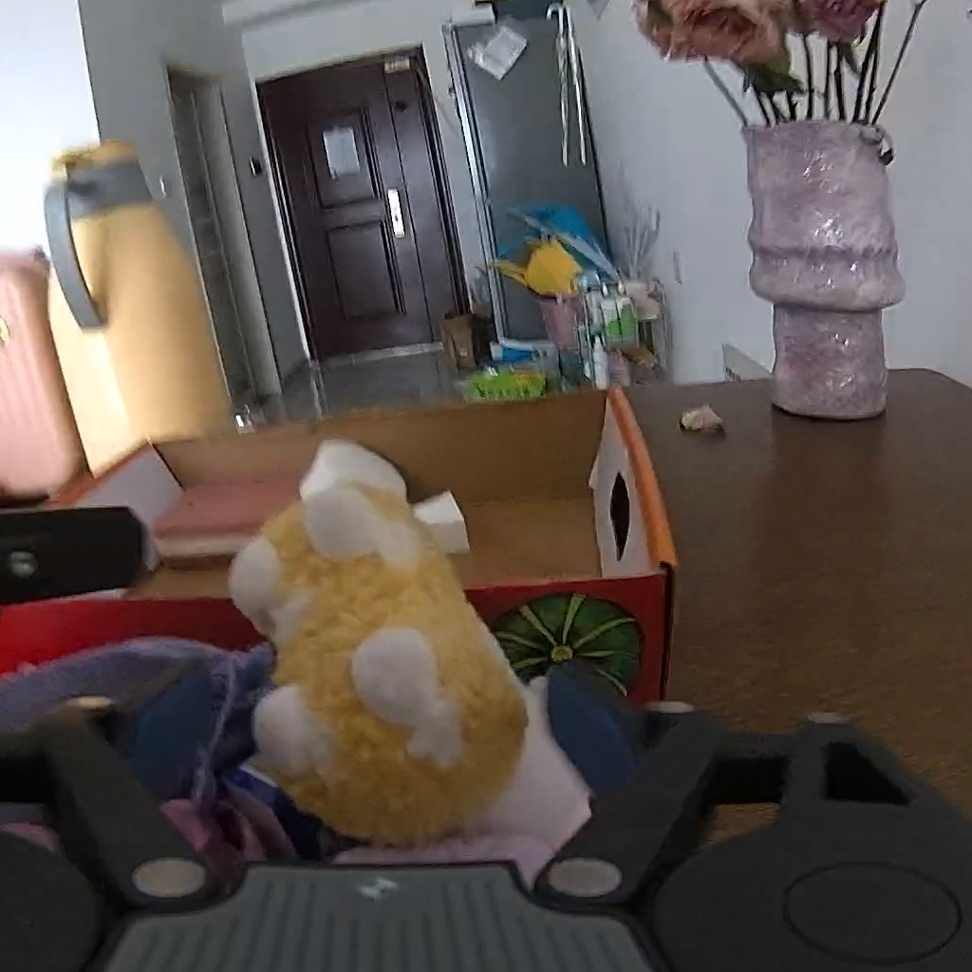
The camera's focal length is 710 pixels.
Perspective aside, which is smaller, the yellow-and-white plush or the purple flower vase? the yellow-and-white plush
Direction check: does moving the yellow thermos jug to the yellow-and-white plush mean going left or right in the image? right
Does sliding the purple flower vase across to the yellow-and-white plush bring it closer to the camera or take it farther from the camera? closer
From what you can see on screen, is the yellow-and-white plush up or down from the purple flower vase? down
